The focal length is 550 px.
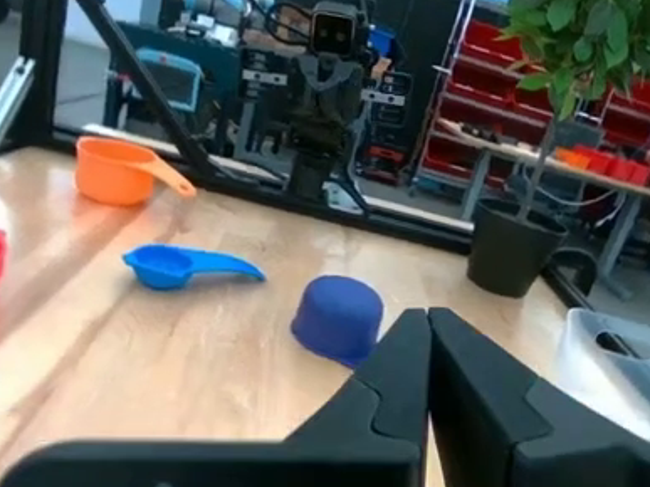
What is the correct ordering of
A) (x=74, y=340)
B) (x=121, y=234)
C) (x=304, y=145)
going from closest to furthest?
(x=74, y=340) → (x=121, y=234) → (x=304, y=145)

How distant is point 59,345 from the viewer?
36.6 centimetres

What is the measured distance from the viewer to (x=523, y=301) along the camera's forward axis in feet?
2.127

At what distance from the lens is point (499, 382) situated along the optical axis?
2.80 inches

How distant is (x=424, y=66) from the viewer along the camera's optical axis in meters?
3.869

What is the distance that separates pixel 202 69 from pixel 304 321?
2.320 metres

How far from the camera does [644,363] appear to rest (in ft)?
1.466

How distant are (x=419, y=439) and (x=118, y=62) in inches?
27.83

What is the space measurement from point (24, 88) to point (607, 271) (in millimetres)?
3680

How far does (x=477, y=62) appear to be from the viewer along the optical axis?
12.466ft

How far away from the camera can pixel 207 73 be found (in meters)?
2.547

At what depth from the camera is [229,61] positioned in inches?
99.03

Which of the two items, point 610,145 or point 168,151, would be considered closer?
point 168,151

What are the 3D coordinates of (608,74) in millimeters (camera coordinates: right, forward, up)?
(279, 510, 166)

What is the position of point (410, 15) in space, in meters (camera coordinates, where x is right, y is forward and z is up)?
(0.608, 3.770, 1.601)

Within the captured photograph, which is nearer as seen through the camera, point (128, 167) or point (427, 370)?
point (427, 370)

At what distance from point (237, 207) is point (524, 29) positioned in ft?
1.274

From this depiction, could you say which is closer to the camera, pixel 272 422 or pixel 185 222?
pixel 272 422

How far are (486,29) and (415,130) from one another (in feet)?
2.820

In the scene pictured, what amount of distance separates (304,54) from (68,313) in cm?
33.0

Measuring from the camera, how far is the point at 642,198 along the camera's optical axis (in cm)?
332.7

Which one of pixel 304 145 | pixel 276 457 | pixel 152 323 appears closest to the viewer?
pixel 276 457

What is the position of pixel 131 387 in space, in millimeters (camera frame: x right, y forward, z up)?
(-118, 346, -88)
